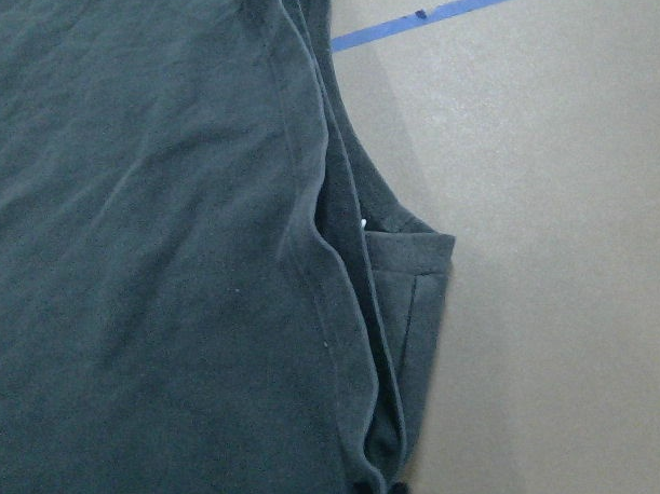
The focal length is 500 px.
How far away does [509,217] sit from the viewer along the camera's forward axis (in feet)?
0.634

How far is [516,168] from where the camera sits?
0.202 meters

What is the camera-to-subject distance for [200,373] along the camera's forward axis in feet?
0.607

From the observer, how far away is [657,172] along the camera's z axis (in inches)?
7.47

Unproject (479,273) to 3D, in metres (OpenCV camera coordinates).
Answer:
(0.056, 0.010, 0.186)

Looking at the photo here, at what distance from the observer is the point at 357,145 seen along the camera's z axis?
0.216 m

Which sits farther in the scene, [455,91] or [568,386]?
[455,91]

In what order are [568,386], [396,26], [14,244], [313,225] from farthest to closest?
[396,26] → [14,244] → [313,225] → [568,386]

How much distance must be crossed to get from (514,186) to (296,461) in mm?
132

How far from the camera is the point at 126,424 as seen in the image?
0.597ft

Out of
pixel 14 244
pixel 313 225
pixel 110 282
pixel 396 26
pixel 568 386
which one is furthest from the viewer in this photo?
pixel 396 26

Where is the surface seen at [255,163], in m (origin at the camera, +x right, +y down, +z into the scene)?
(-0.033, -0.037, 0.219)

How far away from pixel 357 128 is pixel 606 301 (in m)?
0.124

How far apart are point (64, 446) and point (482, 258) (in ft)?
0.553

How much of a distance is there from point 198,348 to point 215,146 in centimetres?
9.4

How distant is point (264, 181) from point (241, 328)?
0.064m

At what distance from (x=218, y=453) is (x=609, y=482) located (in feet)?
0.407

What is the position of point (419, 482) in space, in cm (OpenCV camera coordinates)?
(2.8, 7.5, 15.9)

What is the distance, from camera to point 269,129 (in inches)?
8.86

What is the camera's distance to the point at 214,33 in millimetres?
265

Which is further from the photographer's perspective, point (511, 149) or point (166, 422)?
point (511, 149)

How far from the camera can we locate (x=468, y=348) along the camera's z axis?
0.175 m

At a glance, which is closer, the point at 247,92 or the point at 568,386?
the point at 568,386
